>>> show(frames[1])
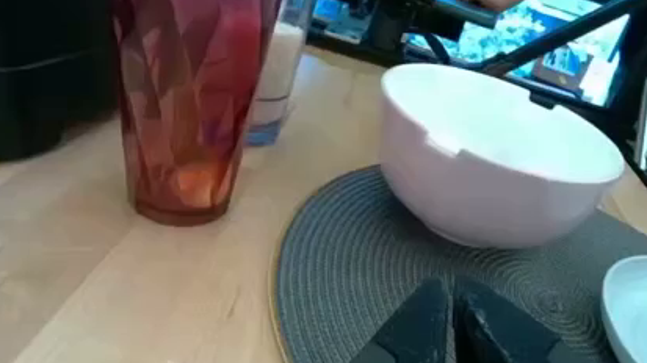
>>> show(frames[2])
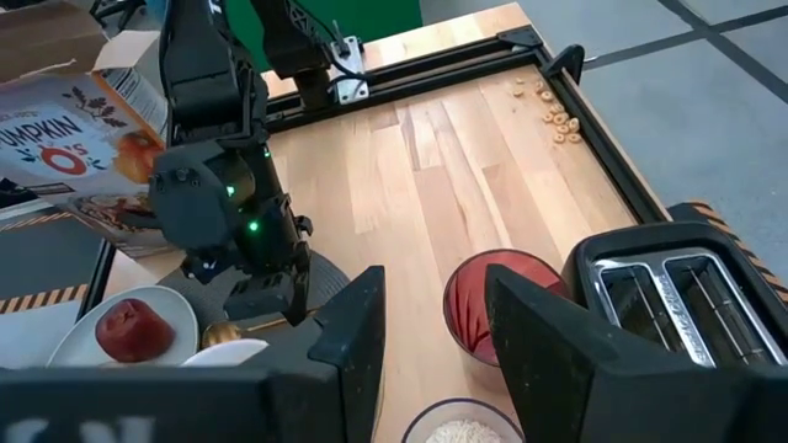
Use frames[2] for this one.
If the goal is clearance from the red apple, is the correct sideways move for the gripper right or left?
Right.
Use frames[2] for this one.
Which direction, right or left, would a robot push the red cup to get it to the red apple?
Left.
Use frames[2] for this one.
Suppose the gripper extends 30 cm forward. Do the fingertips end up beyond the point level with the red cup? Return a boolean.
True
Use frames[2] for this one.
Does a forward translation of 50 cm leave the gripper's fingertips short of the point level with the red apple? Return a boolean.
False
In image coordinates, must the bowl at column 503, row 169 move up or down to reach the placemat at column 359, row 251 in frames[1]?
Down.
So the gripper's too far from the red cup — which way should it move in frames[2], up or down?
Down.
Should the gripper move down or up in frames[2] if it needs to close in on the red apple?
Down.
